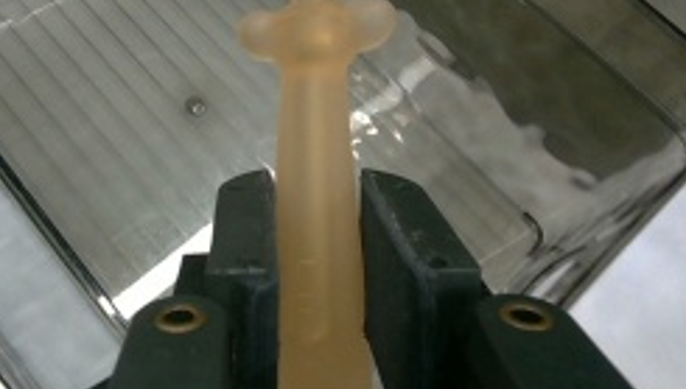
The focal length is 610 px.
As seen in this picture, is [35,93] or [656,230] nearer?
[35,93]

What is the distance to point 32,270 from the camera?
195mm

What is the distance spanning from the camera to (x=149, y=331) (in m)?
0.07

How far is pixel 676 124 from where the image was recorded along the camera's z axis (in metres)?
0.19

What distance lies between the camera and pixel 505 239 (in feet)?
0.80

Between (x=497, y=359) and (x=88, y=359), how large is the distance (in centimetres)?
16.2

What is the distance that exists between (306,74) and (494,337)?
44 mm

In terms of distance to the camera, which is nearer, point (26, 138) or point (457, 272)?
point (457, 272)

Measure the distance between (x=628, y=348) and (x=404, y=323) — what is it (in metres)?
0.20

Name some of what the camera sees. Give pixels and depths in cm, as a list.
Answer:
- utensil [317,250]: 8.4 cm

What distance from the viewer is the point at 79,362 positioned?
0.616 ft

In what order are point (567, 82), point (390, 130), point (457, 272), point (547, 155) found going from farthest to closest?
point (390, 130), point (547, 155), point (567, 82), point (457, 272)

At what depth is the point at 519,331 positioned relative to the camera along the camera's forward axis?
0.07 metres

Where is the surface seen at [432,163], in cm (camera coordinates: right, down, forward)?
(3.5, -1.2, 25.0)

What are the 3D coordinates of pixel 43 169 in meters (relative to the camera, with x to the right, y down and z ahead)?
(-0.108, -0.009, 0.207)

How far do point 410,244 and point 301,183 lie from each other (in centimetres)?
1.7

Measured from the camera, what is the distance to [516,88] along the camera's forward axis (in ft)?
0.71

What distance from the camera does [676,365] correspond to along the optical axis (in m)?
0.24
